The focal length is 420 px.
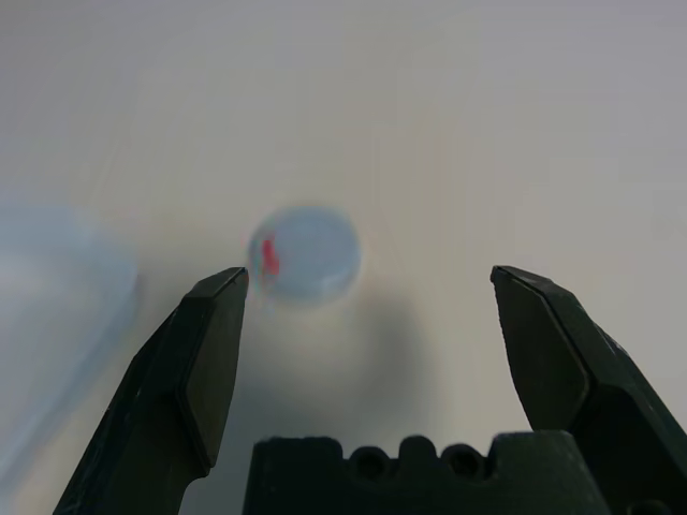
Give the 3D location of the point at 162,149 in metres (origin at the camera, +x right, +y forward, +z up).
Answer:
(-0.099, 0.241, 0.062)

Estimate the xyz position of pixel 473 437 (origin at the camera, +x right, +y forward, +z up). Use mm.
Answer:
(48, 148, -63)

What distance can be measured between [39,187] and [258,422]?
18.1 cm

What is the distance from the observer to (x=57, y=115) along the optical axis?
26.2 cm

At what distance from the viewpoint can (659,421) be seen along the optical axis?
68 millimetres

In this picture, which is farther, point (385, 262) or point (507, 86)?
point (507, 86)

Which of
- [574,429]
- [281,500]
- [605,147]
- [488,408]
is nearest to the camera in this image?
[281,500]

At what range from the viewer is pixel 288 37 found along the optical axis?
30.3 cm

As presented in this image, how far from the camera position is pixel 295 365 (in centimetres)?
16.5

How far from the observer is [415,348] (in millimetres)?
167

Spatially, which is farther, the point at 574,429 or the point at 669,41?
the point at 669,41

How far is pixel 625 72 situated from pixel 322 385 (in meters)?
0.273

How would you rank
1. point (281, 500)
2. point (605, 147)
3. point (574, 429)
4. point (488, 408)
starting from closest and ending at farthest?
point (281, 500), point (574, 429), point (488, 408), point (605, 147)

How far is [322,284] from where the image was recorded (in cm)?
18.4

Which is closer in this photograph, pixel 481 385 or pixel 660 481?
pixel 660 481

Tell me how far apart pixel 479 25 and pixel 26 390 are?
34.5 cm

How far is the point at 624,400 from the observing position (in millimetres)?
73

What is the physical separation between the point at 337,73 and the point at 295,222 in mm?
127

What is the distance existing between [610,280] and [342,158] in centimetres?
14.1

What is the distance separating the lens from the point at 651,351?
0.537 feet

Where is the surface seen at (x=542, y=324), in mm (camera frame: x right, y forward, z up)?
(46, 94, -15)

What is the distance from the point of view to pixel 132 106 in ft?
0.866

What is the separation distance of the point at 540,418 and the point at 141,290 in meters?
0.165
